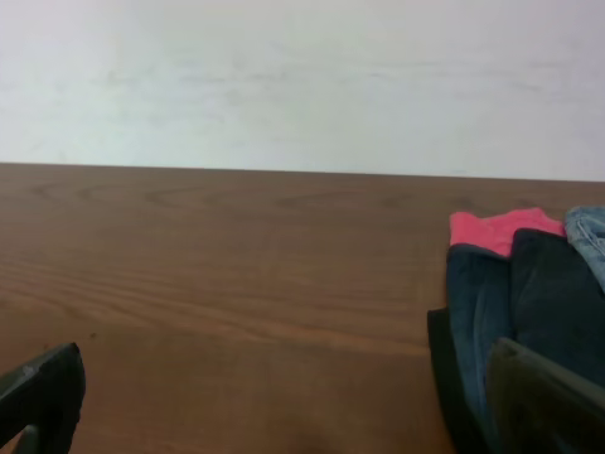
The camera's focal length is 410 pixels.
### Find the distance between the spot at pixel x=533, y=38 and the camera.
493 mm.

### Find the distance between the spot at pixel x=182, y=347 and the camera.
327 mm.

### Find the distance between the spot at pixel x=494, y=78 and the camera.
520 mm.

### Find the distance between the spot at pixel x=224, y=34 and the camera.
548 mm.

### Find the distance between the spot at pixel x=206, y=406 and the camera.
279 mm.

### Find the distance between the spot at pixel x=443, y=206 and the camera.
518 mm.

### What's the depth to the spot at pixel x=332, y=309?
361 mm.

